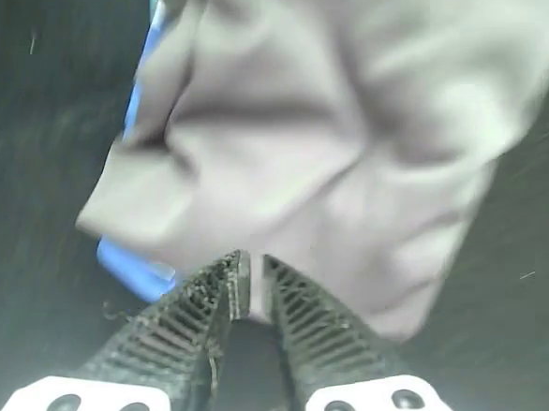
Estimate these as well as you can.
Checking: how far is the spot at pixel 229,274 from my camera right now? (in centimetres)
about 12cm
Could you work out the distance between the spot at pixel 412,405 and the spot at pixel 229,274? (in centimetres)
about 6cm
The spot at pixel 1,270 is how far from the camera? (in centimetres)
about 24cm
